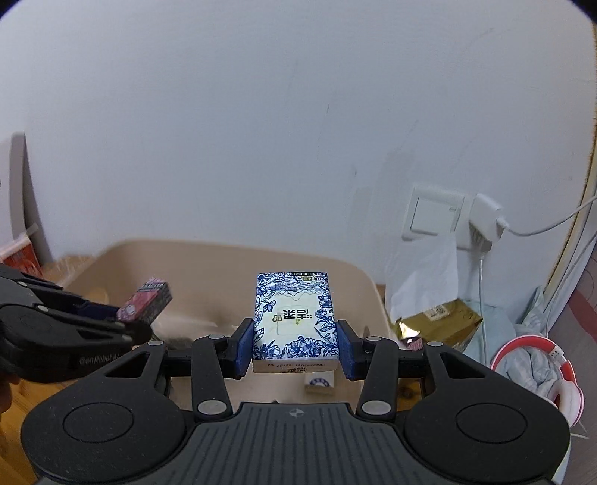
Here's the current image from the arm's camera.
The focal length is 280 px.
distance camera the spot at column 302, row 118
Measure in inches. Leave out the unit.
13.4
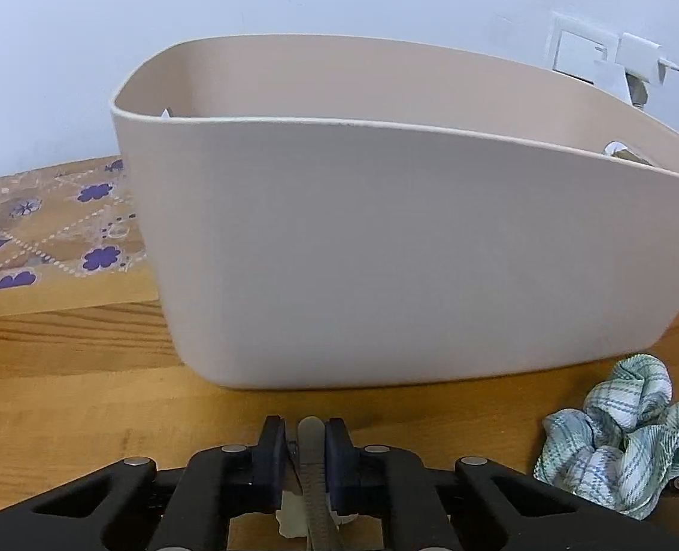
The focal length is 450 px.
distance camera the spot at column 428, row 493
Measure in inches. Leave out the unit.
3.1
